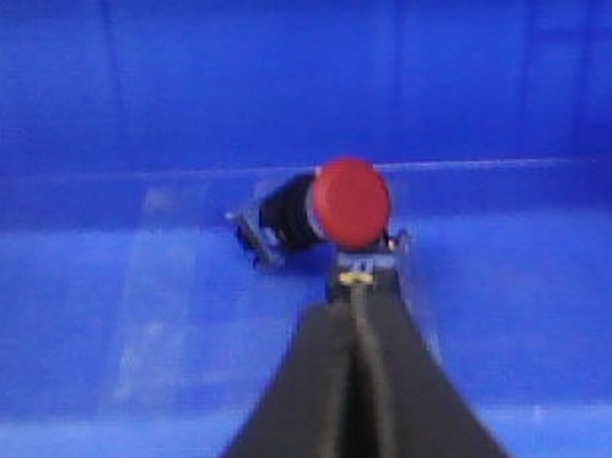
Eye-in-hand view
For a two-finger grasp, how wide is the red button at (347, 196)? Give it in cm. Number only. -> 3.4
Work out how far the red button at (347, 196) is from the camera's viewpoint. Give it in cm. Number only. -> 39.8
